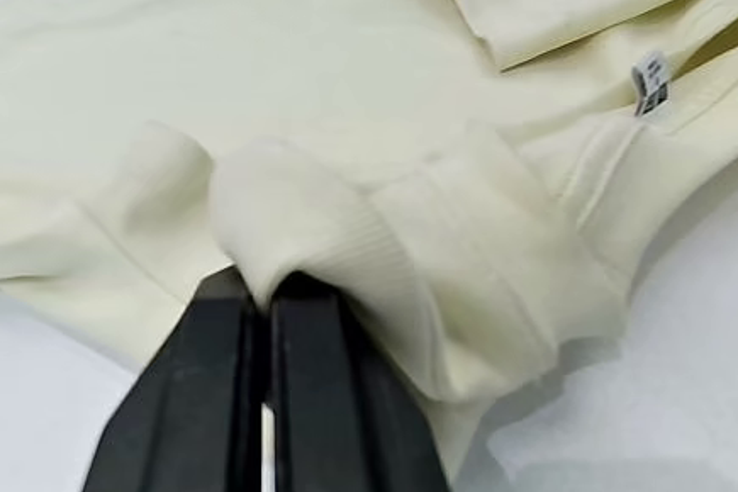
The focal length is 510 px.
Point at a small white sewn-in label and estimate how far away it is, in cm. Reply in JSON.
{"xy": [650, 72], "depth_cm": 16.6}
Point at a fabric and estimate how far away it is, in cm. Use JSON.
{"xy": [379, 106], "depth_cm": 21.2}
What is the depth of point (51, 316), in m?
0.155
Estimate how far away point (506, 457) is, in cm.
11.4
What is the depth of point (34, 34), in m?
0.303
